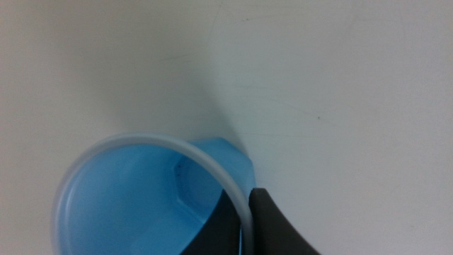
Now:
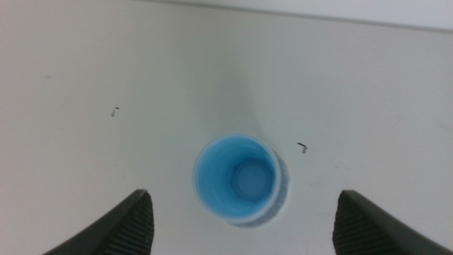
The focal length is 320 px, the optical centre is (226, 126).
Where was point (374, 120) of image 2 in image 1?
out of view
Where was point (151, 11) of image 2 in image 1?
out of view
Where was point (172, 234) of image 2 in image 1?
out of view
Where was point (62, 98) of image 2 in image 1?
out of view
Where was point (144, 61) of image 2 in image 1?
out of view
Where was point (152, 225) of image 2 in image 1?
on the gripper
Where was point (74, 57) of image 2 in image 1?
out of view
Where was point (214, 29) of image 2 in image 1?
out of view
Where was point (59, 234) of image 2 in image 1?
out of view
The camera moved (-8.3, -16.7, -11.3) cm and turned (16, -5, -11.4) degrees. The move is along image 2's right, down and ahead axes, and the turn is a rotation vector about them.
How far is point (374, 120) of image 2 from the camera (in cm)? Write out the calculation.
Match in image 1: out of view, so can't triangulate
Estimated depth ≈ 32.3 cm
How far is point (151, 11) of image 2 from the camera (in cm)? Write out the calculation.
Match in image 1: out of view, so can't triangulate
Estimated depth ≈ 38.6 cm
